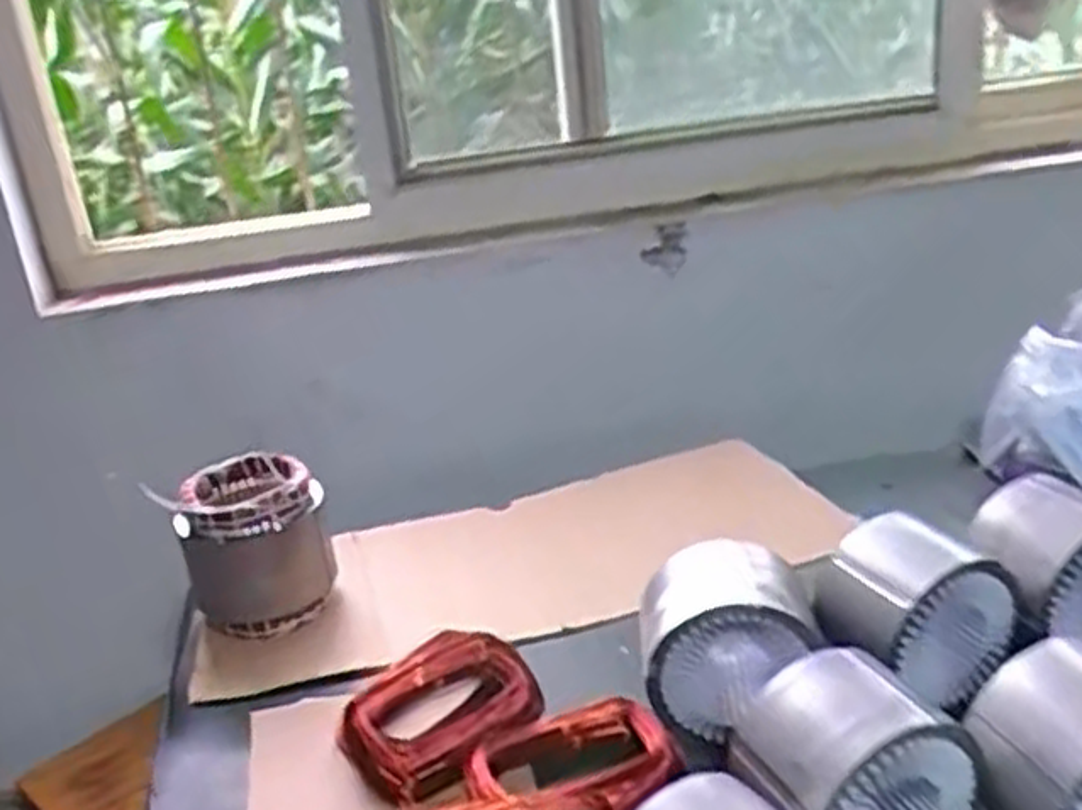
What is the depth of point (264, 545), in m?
1.13
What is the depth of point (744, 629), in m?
0.91
